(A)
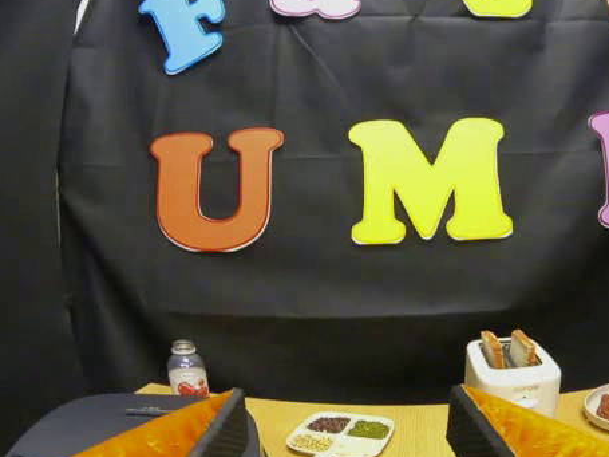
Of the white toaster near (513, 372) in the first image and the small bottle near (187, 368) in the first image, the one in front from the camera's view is the white toaster.
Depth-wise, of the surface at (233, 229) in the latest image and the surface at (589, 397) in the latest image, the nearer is the surface at (589, 397) in the latest image.
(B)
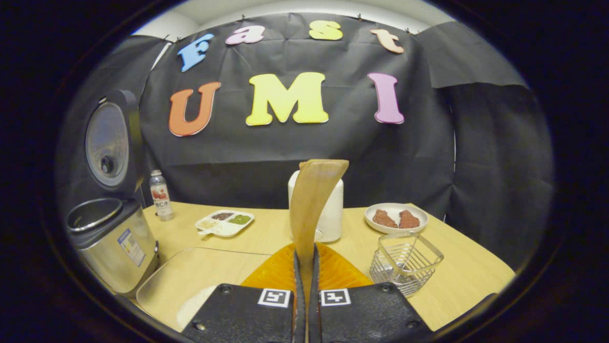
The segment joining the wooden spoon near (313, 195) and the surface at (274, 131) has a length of 60.6 cm.
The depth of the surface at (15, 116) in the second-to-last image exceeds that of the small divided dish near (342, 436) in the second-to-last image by 17.2 cm.
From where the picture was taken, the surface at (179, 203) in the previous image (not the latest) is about 91.5 cm away.
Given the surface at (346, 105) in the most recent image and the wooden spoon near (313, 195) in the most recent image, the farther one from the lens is the surface at (346, 105) in the most recent image.
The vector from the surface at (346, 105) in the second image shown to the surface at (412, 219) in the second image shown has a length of 55.0 cm.
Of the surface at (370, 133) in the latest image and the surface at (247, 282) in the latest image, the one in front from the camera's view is the surface at (247, 282) in the latest image.
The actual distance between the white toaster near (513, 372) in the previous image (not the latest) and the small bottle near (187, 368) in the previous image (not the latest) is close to 48.1 cm.
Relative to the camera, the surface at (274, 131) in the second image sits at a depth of 65.0 cm.
